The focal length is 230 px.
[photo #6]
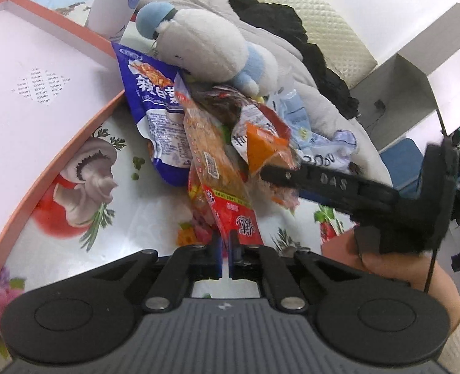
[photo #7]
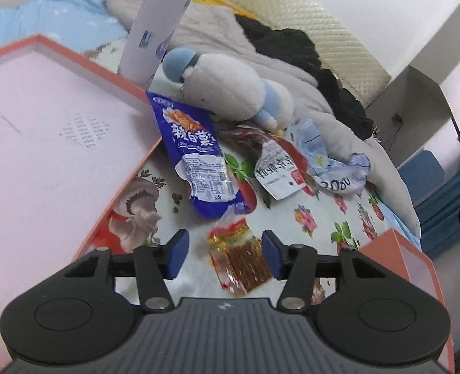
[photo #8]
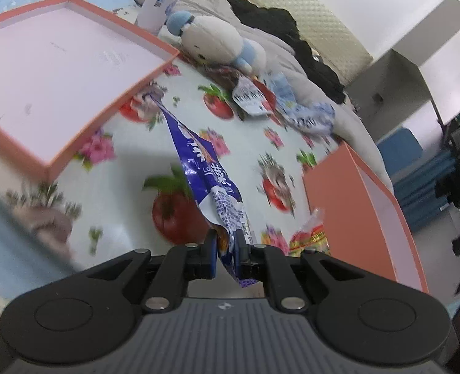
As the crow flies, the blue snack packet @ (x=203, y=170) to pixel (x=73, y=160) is 14.0 centimetres.
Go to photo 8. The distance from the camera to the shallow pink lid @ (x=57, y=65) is 21.6 centimetres.
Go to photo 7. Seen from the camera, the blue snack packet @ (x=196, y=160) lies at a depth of 25.3 centimetres.
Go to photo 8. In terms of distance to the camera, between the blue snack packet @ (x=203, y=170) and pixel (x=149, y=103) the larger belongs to pixel (x=149, y=103).
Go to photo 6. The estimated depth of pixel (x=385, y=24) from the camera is 122.4 centimetres.
